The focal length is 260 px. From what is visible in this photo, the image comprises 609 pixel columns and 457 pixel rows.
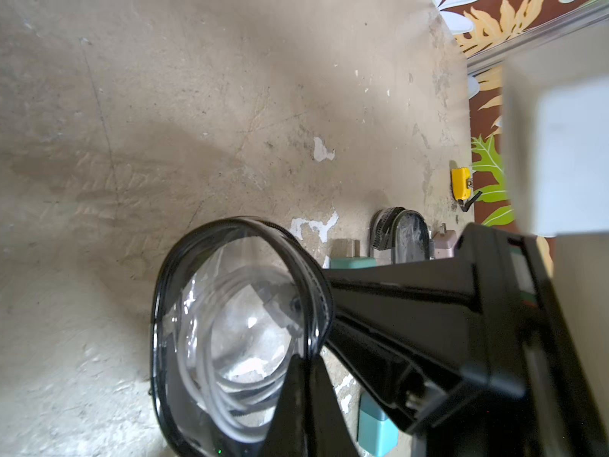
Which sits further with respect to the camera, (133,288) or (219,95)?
(219,95)

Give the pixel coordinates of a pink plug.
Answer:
[444, 240]

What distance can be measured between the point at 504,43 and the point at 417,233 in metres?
0.619

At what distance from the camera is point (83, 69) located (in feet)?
0.390

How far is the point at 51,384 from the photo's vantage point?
109mm

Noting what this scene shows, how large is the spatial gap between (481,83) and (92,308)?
0.872m

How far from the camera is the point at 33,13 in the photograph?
108mm

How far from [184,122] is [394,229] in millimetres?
214

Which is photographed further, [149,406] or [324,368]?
[149,406]

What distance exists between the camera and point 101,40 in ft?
0.407

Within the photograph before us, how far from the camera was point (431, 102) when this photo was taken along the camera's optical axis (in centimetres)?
43.9

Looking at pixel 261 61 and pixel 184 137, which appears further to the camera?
pixel 261 61

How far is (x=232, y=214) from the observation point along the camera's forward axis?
170mm

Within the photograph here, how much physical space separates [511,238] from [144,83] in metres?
0.193

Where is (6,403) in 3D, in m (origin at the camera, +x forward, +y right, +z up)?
(0.100, -0.117, -0.064)

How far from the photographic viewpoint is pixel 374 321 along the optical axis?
0.094 meters

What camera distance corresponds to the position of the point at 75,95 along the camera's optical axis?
0.383 ft

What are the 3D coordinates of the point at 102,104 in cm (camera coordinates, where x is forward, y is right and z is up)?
(12.4, -9.8, 5.6)
